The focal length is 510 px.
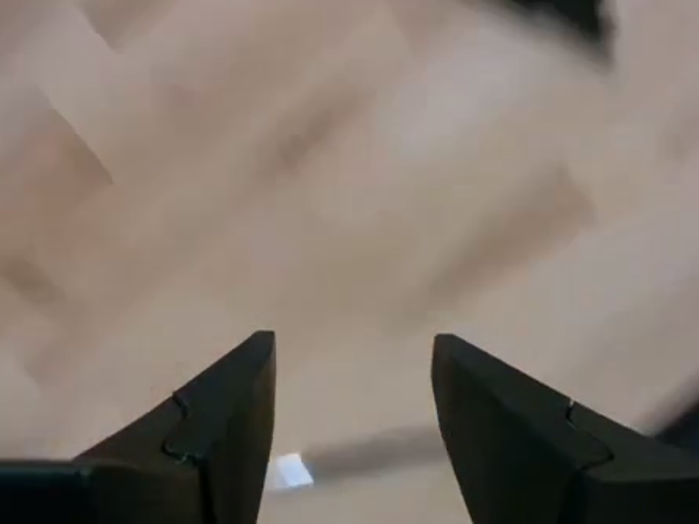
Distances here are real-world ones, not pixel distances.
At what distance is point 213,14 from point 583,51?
0.183 meters

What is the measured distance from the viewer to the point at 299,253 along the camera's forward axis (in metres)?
0.256

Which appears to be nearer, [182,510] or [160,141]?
[182,510]

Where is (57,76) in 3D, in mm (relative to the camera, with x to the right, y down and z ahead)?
(-143, -91, 239)

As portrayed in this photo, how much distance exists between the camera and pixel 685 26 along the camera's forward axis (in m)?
0.268

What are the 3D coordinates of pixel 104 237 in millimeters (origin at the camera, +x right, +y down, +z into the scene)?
(-122, -12, 246)

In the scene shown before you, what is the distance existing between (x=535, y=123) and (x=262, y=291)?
0.160 meters

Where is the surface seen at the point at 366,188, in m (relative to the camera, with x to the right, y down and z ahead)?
(0.008, -0.036, 0.257)

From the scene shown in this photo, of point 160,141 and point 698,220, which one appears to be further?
point 698,220

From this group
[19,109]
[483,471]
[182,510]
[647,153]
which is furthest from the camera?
[647,153]

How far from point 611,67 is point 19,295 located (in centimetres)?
31.7

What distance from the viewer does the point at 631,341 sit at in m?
0.275

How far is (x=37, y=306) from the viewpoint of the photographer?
244 mm

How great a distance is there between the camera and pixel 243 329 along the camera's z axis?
0.837ft

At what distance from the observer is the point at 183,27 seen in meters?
0.244

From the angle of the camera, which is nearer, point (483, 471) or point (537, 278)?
point (483, 471)

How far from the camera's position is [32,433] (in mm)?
247

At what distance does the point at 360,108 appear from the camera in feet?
0.837

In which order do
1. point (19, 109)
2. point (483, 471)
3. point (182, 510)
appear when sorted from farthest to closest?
point (19, 109), point (483, 471), point (182, 510)

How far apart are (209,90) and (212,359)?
5.26 inches

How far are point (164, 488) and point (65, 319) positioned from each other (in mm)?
239

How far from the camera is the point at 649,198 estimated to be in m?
0.271

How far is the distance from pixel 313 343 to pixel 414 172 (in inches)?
3.91
